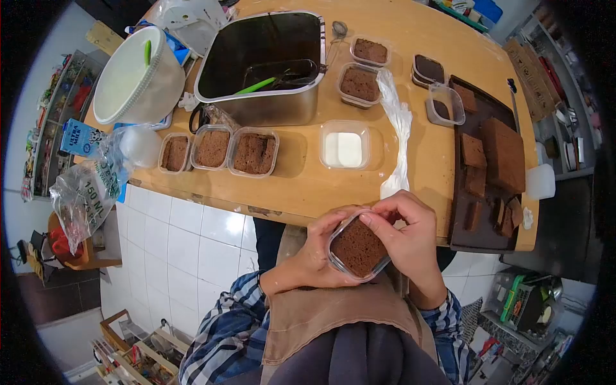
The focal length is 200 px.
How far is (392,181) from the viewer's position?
26.1 cm

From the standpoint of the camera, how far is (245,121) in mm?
329

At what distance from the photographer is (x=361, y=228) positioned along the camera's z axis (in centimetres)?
23.2

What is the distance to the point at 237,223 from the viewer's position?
1.09 metres

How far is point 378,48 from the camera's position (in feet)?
0.94

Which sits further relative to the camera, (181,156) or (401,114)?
(181,156)

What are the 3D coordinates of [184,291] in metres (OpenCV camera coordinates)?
(-0.884, 0.693, 1.073)

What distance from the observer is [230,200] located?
329 millimetres

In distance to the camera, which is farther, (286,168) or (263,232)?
(263,232)

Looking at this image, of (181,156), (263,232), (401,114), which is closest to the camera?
(401,114)

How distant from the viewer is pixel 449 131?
0.30 meters

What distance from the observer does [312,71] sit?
0.32m

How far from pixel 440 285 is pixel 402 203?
14.0 centimetres

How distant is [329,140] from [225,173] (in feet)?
0.62

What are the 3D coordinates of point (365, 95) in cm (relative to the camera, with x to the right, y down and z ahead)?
(9.3, -15.9, 28.1)

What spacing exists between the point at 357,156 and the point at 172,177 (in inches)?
14.47

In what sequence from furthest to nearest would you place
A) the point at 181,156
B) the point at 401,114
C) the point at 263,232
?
the point at 263,232 > the point at 181,156 > the point at 401,114

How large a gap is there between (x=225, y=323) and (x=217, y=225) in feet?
3.16

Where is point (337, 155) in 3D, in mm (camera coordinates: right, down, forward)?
(48, -63, 314)

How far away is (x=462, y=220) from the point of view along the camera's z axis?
0.894 feet

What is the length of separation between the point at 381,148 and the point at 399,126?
0.06 meters

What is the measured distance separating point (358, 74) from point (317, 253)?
29.0 cm
